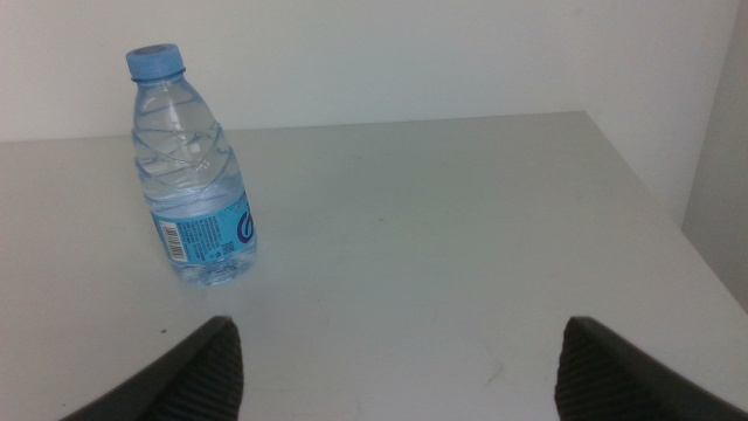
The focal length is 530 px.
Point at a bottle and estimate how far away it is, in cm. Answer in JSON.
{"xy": [185, 158], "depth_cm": 33.7}
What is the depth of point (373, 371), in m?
0.30
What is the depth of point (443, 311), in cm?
34.4
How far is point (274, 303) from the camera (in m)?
0.36
